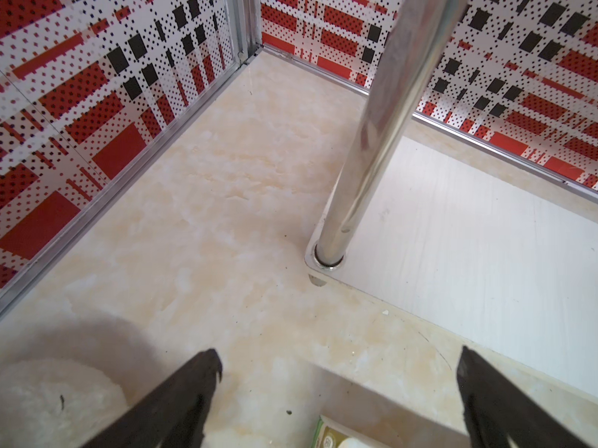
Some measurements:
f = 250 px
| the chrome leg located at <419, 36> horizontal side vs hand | Right. |
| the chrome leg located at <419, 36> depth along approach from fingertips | 22 millimeters. |
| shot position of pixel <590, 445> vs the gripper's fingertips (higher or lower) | Lower. |
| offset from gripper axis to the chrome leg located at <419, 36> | Right by 23 millimeters and up by 99 millimeters. |
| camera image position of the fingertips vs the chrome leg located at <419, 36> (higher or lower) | Lower. |
